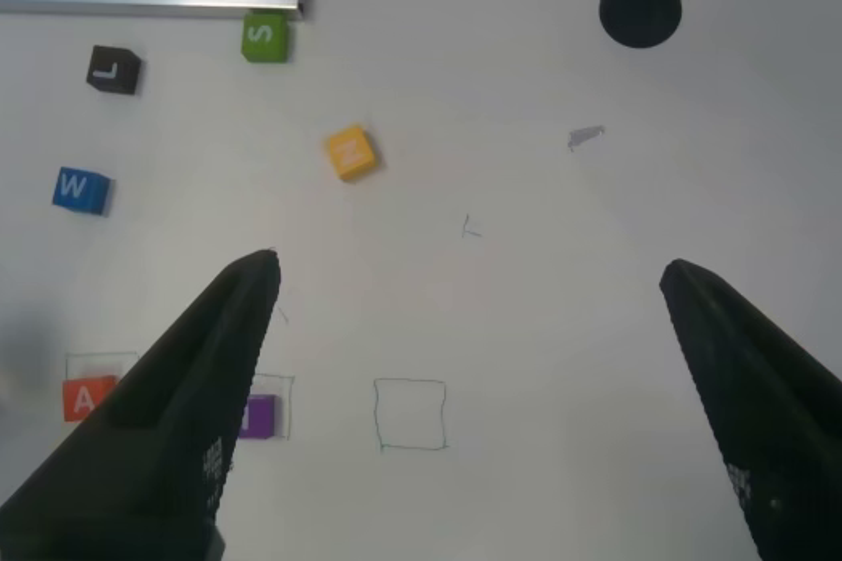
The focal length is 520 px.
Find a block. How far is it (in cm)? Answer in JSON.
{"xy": [114, 71], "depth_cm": 38.4}
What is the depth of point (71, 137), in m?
0.400
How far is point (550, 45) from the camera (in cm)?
38.1
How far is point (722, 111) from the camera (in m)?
0.369
